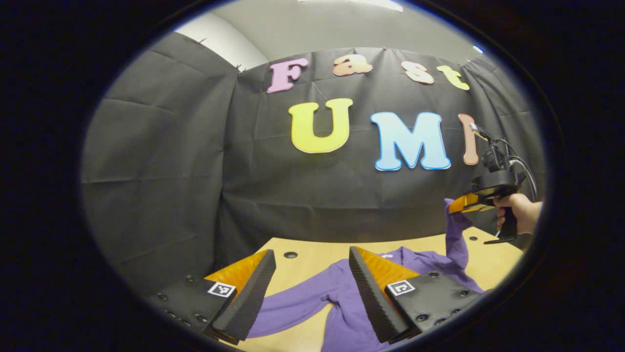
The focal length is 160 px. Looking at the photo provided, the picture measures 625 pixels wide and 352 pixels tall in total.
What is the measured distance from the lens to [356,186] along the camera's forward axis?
2.401ft

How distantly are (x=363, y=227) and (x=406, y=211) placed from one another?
0.792ft

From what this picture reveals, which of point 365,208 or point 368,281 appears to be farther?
point 365,208

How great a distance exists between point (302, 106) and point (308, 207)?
0.658m

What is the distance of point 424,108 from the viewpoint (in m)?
0.626

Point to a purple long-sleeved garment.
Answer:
[342,303]

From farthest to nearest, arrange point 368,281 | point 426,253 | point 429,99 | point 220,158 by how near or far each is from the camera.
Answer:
point 220,158 > point 429,99 > point 426,253 > point 368,281

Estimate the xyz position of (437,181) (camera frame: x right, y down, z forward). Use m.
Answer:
(0.626, 0.009, 0.598)

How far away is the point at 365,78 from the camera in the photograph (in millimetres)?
735

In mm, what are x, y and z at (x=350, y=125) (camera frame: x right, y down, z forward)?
(201, -325, 757)

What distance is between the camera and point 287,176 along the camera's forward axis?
0.838 meters

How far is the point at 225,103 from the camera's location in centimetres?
101.4

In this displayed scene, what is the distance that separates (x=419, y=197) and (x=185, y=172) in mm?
1296

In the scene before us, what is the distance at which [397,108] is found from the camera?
2.253 ft

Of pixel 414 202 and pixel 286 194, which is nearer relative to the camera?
pixel 414 202

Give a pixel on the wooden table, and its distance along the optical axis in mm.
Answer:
(312, 257), 564 mm

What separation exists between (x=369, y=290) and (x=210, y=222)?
109.9 cm

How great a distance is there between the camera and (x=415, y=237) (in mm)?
646

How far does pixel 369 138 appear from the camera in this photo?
723 mm
